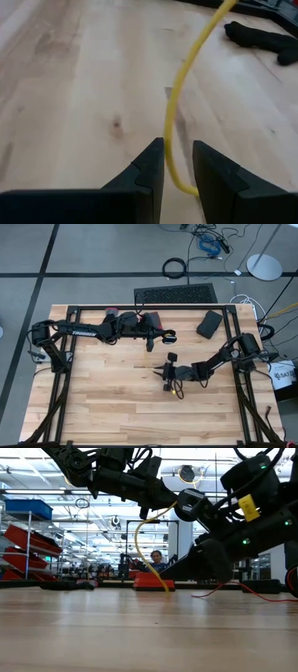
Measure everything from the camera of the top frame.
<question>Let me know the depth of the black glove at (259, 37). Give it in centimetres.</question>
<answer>Looks like 34.3 centimetres.</answer>
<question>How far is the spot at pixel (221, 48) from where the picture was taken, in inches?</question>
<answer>I'd say 12.4 inches.</answer>
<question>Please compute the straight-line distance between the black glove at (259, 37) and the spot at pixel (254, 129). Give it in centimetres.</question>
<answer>It comes to 23.1 centimetres.</answer>
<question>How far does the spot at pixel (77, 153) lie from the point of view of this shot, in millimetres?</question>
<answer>Looks like 140 millimetres.</answer>
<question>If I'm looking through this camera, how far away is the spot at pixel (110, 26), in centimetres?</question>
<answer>The camera is 29.2 centimetres from the spot at pixel (110, 26).</answer>
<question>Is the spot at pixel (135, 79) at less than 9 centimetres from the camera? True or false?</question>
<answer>False</answer>
